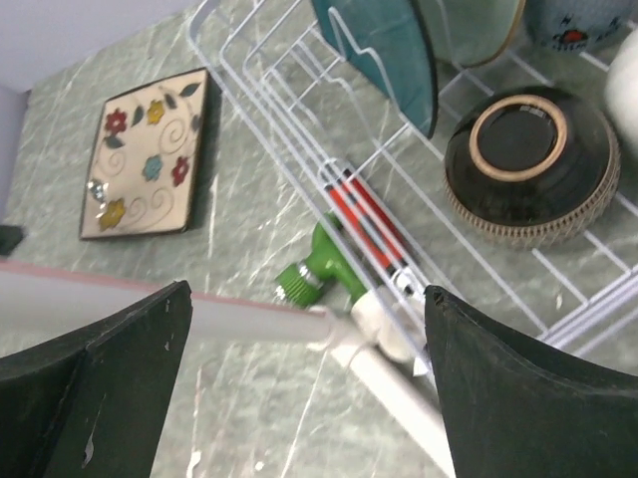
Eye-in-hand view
Could you estimate how far the spot at pixel (564, 123) is from the camera (centimeters)?
about 24.2 centimeters
What is the depth value of the spot at pixel (556, 335) (centimeters)?
about 29.3 centimeters
How much is the distance from the spot at pixel (541, 143) to the spot at pixel (415, 309) (centimeters)?
about 15.0 centimeters
